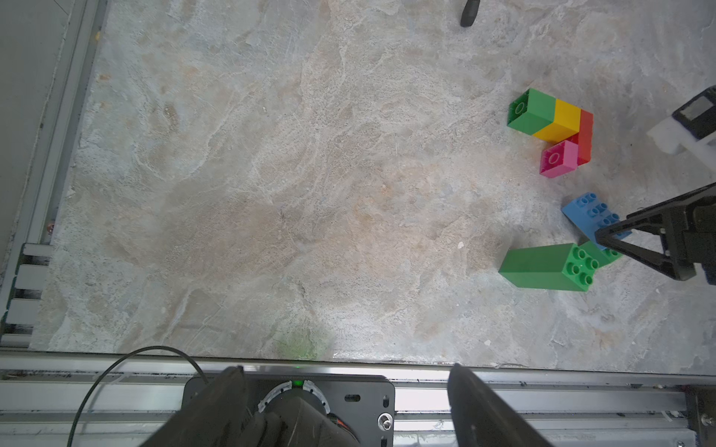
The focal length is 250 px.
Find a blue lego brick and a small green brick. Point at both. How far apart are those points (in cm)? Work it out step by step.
Blue lego brick: pixel (587, 211), depth ≈ 31.1 cm
Small green brick: pixel (605, 256), depth ≈ 30.1 cm
Gap in the image plane ≈ 5.3 cm
Depth gap = 31.1 − 30.1 = 1.0 cm
Distance = √(gap in the image plane² + depth gap²) = √(5.3² + 1.0²) = 5.4 cm
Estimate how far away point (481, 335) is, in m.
0.285
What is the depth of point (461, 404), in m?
0.081
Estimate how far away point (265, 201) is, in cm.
25.9
